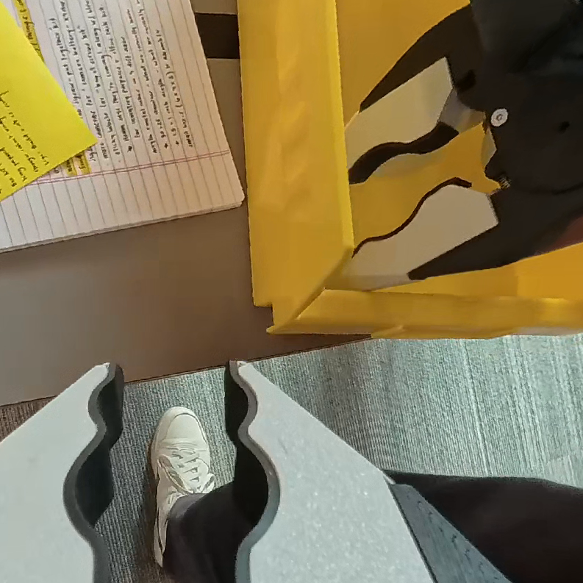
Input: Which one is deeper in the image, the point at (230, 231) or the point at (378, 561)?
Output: point at (230, 231)
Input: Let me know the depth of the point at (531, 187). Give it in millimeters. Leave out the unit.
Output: 248
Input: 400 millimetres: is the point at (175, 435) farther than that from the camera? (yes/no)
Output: Yes
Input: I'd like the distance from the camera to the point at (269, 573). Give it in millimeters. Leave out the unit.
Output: 73
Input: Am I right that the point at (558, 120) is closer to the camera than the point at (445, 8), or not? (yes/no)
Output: Yes
